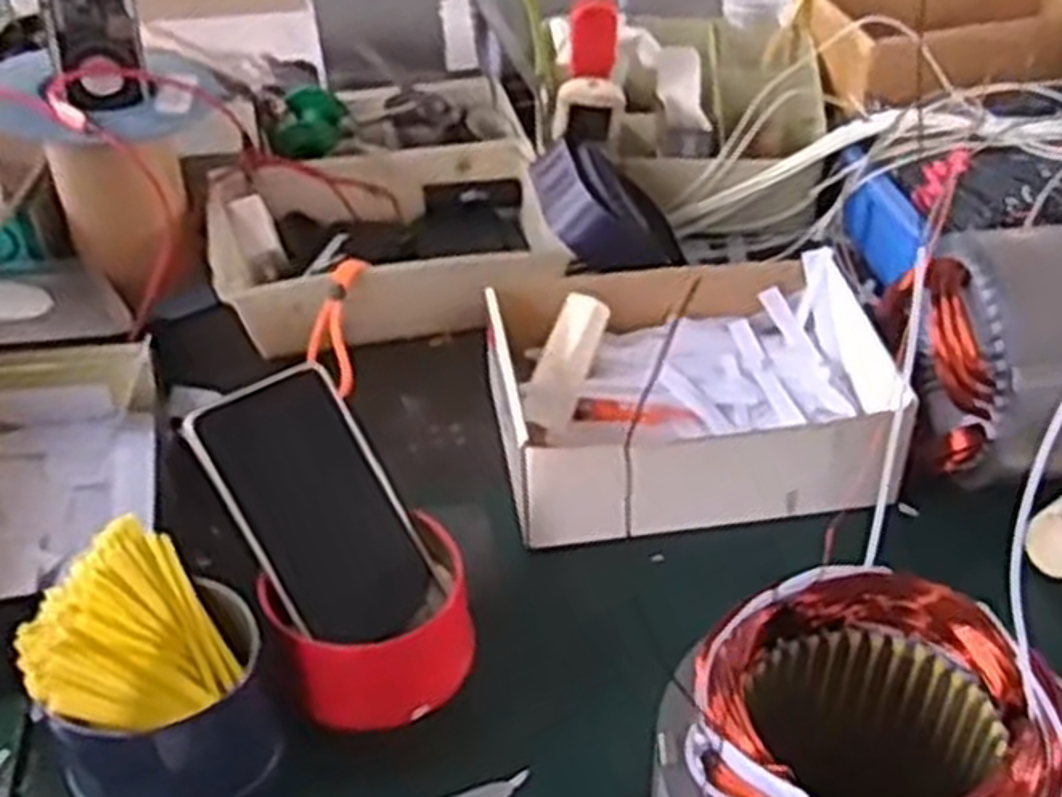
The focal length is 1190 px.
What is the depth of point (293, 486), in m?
0.608
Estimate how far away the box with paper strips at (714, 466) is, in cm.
76.2
